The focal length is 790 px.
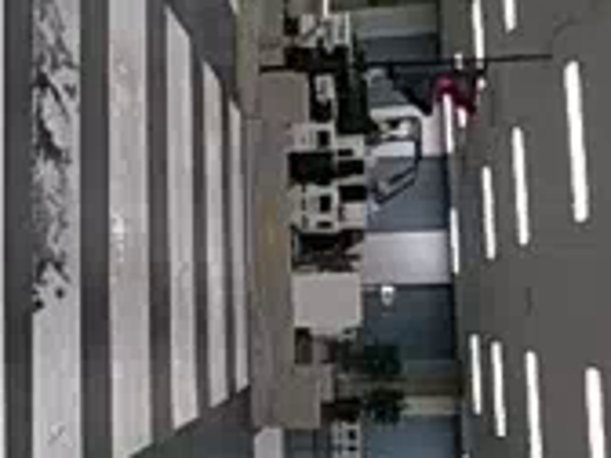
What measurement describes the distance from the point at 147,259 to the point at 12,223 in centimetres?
137.8

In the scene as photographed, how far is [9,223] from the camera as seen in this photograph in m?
2.22

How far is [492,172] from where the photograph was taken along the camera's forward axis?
10672 mm

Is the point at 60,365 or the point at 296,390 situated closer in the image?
the point at 60,365

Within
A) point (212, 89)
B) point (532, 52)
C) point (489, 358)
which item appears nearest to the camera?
point (212, 89)

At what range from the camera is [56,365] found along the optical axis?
8.280 feet

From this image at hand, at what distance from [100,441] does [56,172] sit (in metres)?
1.05

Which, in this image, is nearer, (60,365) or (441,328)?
(60,365)

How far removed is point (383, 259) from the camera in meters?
14.30

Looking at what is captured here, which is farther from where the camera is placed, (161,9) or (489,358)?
(489,358)

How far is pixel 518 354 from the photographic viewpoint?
9.24 metres

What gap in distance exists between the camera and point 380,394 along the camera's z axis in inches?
557.16

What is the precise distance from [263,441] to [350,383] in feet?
23.61

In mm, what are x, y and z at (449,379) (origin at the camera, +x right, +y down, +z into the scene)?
(2440, 2624, 14038)

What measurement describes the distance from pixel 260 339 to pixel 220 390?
1.64 m

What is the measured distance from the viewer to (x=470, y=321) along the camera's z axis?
510.17 inches

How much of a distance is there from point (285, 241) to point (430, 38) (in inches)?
280.56

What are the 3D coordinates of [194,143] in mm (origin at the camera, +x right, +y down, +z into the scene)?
(-680, -516, 4729)

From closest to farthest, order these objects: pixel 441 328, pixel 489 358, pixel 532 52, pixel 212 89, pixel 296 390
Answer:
pixel 212 89
pixel 296 390
pixel 532 52
pixel 489 358
pixel 441 328

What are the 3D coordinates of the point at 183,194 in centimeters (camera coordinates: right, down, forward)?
(-69.2, -19.3, 438.8)

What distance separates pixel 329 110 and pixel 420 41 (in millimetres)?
5097

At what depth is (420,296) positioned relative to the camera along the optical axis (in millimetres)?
14182

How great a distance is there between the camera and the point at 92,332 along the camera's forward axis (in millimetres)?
2875
